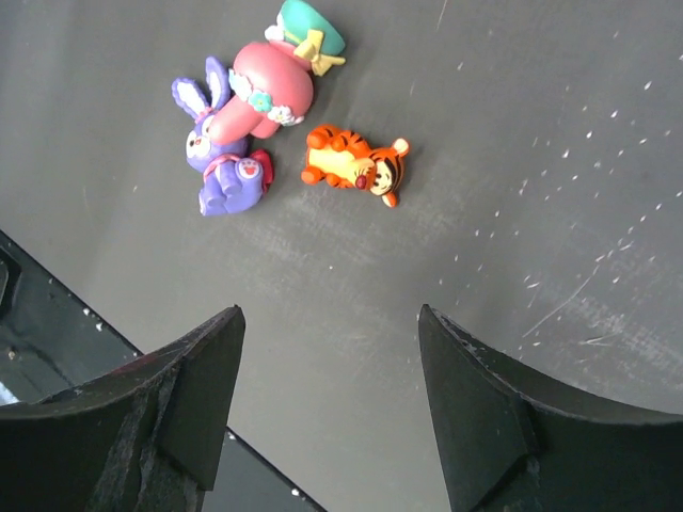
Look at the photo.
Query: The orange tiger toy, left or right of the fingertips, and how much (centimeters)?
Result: right by 0.3 centimeters
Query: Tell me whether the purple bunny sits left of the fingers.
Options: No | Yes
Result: Yes
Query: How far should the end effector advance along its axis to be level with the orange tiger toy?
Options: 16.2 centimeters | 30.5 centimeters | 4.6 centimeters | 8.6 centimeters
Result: 8.6 centimeters
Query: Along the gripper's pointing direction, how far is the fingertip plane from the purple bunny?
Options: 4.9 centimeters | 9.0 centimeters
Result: 9.0 centimeters
